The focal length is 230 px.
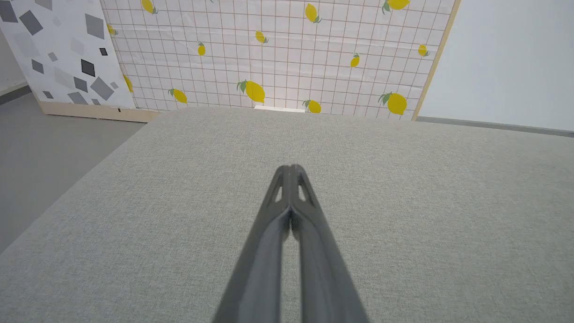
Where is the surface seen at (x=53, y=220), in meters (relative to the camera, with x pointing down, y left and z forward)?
(0.067, 0.264, 0.246)

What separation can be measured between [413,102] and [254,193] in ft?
3.010

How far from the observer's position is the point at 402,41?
2.677 ft

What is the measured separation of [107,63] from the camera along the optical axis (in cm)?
95.4

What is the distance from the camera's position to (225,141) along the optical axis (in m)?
0.368

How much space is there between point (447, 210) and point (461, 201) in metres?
0.028

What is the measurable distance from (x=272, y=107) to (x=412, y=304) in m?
0.910

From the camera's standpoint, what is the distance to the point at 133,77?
988 mm

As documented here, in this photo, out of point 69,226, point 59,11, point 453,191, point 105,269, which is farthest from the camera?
point 59,11

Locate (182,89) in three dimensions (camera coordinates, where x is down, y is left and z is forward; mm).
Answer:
(-322, 467, 1006)

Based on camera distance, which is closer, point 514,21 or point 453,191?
point 453,191

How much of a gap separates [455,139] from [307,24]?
2.141ft

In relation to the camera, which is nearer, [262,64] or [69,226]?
[69,226]

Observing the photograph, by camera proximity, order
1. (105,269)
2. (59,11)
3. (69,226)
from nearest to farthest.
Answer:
(105,269) < (69,226) < (59,11)

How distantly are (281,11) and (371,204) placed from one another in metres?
0.792

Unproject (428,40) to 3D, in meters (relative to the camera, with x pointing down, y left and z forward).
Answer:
(-0.433, -0.507, 0.804)

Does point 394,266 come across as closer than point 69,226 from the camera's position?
Yes

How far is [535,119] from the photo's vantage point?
44.14 inches

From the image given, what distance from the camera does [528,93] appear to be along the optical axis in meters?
1.048

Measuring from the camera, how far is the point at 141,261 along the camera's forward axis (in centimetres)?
21.2

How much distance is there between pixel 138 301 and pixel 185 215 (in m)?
0.089

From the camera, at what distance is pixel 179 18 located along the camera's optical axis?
83.0 centimetres

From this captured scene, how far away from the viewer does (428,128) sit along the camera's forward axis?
0.429m
